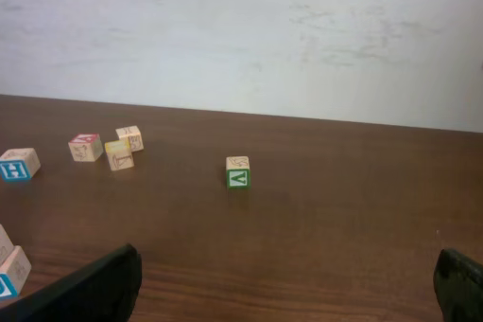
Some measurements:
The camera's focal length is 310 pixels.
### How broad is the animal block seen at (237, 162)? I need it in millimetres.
29 millimetres

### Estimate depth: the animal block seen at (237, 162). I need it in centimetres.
40.5 centimetres

